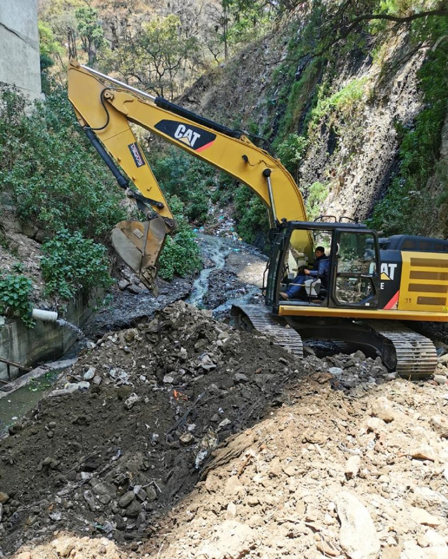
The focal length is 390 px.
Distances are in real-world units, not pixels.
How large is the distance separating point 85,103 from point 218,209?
16.8m

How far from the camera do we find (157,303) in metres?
10.3

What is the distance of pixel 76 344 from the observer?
814 cm

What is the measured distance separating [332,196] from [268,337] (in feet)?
34.9

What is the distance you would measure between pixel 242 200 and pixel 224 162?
14.8m

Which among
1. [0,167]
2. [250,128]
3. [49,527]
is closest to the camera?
[49,527]

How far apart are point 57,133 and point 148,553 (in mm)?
13777

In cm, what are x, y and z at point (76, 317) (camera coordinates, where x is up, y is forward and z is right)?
(-81, 839, -314)

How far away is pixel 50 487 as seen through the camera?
360 cm

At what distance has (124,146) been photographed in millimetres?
6375

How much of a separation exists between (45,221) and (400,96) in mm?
11352

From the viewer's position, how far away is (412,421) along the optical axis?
381 cm

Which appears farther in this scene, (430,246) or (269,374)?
(430,246)

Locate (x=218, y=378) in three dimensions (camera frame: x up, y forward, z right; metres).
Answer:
(-1.21, 4.85, -0.07)

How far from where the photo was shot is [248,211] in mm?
19500

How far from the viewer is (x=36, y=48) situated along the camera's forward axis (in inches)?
523

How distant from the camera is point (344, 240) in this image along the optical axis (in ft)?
18.7

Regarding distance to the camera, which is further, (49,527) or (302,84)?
(302,84)

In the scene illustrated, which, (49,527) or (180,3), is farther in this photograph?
(180,3)

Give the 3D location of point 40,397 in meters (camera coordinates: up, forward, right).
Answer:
(-1.79, 5.98, -2.78)

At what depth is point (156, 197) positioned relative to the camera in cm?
648

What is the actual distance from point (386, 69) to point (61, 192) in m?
11.4

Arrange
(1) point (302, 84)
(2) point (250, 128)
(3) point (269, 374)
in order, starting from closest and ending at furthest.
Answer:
(3) point (269, 374) → (1) point (302, 84) → (2) point (250, 128)
